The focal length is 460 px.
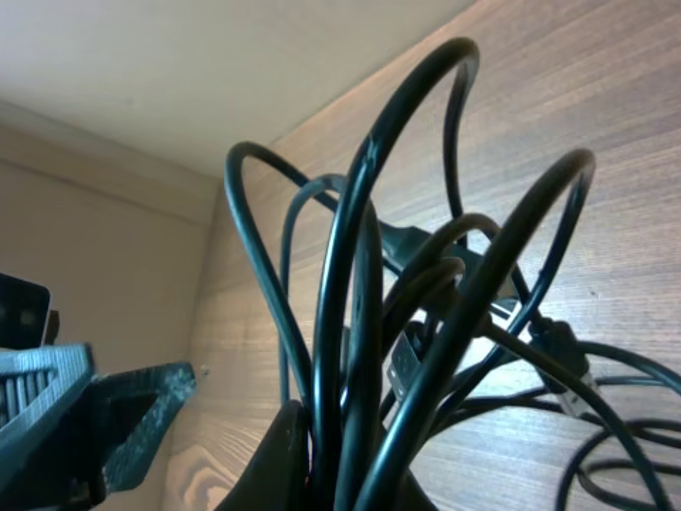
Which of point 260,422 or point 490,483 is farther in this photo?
point 260,422

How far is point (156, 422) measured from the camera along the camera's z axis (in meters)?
0.225

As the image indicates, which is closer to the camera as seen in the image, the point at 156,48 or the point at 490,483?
the point at 490,483

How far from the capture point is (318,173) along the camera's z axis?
0.694m

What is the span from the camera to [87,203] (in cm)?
87.4

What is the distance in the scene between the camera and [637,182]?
32.8cm

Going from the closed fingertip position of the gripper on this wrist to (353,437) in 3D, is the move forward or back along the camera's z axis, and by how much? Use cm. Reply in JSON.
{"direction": "back", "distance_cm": 1.8}

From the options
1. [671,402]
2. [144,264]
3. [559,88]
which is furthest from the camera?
[144,264]

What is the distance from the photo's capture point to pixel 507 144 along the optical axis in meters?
0.428

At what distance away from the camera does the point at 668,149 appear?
317mm

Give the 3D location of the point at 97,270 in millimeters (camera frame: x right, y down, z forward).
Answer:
(-468, 29, 873)

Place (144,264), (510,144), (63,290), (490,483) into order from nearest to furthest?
(490,483), (510,144), (63,290), (144,264)

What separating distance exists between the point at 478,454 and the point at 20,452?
31.9 centimetres

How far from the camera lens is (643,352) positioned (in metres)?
0.299

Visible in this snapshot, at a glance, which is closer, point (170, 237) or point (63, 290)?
point (63, 290)

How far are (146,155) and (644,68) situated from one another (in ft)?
2.878

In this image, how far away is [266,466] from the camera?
0.213 ft

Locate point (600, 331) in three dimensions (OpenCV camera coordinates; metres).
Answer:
(0.182, 0.053, 0.323)

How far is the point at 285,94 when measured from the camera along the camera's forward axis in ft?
2.341

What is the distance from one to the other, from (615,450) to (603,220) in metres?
0.159

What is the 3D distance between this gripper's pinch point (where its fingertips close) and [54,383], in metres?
0.141

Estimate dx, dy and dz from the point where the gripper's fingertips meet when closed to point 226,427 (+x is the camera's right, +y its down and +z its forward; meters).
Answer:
(-0.180, 0.240, 0.633)

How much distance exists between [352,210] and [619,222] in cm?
31.8

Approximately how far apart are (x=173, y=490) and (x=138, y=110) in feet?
2.255

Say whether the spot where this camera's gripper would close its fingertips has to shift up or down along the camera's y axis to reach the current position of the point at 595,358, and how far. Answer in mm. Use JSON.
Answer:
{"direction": "down", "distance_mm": 37}

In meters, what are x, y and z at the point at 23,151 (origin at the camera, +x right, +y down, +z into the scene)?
(-0.573, -0.189, 0.814)

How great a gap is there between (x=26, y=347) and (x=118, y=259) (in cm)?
69.8
